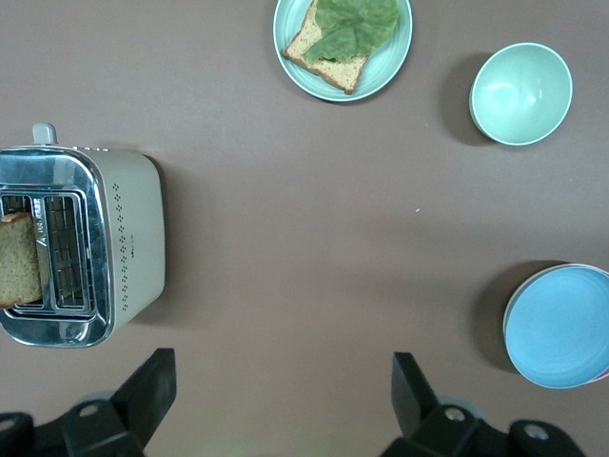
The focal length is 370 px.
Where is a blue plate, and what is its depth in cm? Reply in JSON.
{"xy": [561, 326], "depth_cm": 59.3}
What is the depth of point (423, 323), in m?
0.619
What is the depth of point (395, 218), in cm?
59.1
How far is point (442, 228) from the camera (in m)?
0.590
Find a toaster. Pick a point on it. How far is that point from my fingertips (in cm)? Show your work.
Where the fingertips would meet: at (284, 372), depth ≈ 16.4 cm
Toaster: at (81, 246), depth ≈ 43.9 cm
Forward = object depth - fingertip depth = 43.9 - 16.4 = 27.5 cm
Right of the fingertips ≈ -26.1 cm
Down from the fingertips ≈ -4.6 cm
Total distance = sqrt(forward^2 + right^2 + down^2) = sqrt(27.5^2 + (-26.1)^2 + (-4.6)^2) = 38.2 cm
